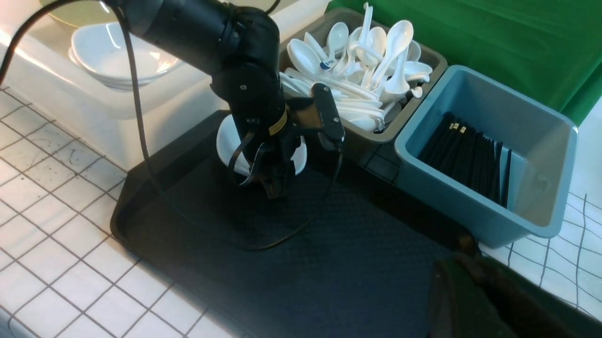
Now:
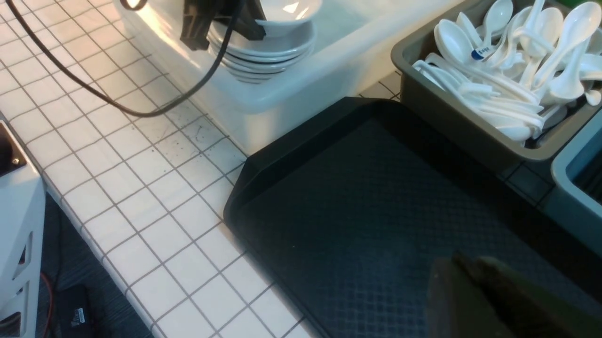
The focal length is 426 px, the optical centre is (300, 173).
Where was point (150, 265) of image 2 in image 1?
[35, 290]
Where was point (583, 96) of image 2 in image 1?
[410, 91]
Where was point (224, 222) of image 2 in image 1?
[112, 236]
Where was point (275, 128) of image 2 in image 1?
[153, 143]
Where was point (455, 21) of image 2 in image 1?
[303, 40]
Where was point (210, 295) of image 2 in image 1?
[107, 307]
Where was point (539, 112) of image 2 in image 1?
[379, 107]
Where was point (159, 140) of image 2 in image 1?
[29, 168]
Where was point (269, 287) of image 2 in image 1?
[168, 289]
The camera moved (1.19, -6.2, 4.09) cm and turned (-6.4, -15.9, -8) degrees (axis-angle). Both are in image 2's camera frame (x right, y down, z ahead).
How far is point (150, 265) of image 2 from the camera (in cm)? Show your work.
Same point in image 1: (35, 290)
Lens distortion: small
With the camera's turn undone = (35, 290) rotated by (6.4, 15.9, 8) degrees = (173, 204)
Disparity in y = 204 - 265 = -61 px
Pixels from centre = 204 - 173 = 31 px
Depth = (focal length * move down - pixels from centre * move ahead) / disparity = (426 * (-6.2) - 31 * 4.09) / (-61) = (-2641.2 - 126.79) / (-61) = -2767.99 / (-61) = 45.4 cm
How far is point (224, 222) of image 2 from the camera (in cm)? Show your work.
Same point in image 1: (112, 236)
Lens distortion: small
With the camera's turn undone = (112, 236) rotated by (6.4, 15.9, 8) degrees = (238, 168)
Disparity in y = 168 - 222 = -54 px
Pixels from centre = 168 - 173 = -5 px
Depth = (focal length * move down - pixels from centre * move ahead) / disparity = (426 * (-6.2) - (-5) * 4.09) / (-54) = (-2641.2 - (-20.45)) / (-54) = -2620.75 / (-54) = 48.5 cm
